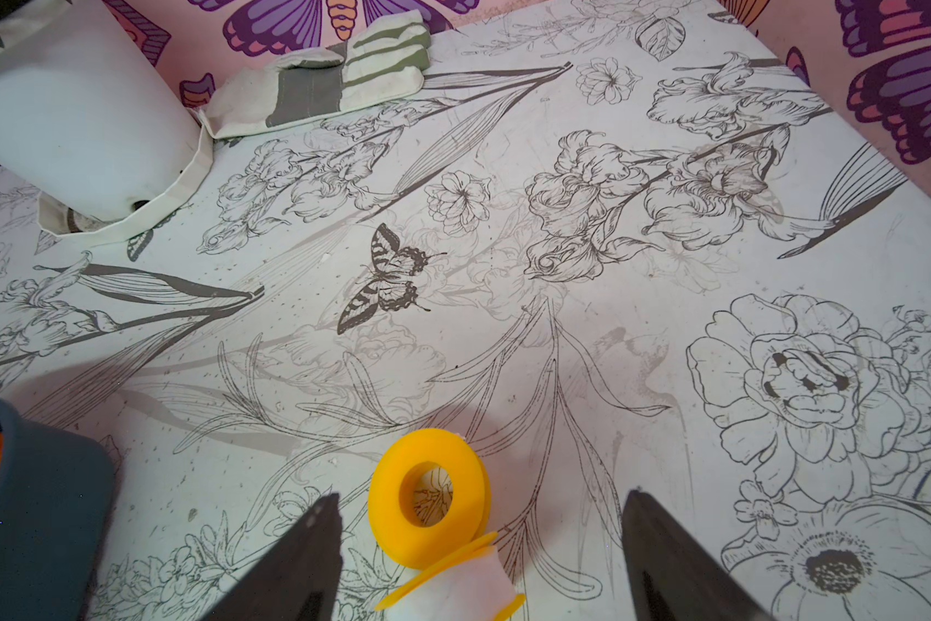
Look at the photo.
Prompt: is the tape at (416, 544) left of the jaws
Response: yes

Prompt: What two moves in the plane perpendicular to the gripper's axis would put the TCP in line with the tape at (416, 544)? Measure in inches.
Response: It's 1.2 in left and 3.2 in down in the gripper's frame.

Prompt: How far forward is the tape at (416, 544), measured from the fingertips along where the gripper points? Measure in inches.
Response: Around 1.8 in to go.

